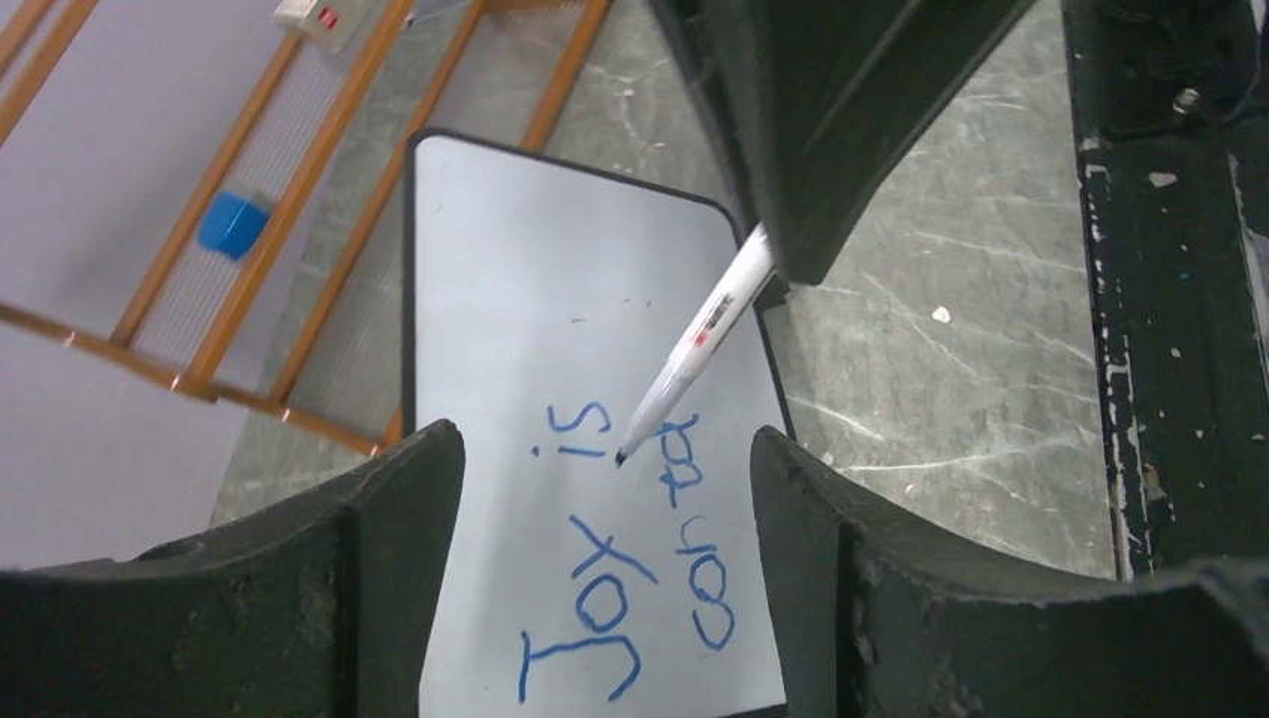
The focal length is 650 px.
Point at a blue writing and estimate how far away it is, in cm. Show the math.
Location: (605, 579)
Endpoints: (582, 624), (622, 585)
Size in pixels = √((622 - 582)² + (624 - 585)²) = 56 px
True size ≈ 2.2 cm
Depth = focal length × true size / size in pixels = 650 × 2.2 / 56 = 25.5 cm
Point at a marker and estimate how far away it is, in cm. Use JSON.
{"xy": [751, 269], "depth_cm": 16.3}
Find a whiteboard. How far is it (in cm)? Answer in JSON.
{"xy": [605, 620], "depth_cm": 26.1}
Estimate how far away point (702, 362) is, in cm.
17.0
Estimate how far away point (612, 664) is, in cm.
25.3
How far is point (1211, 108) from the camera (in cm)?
33.9
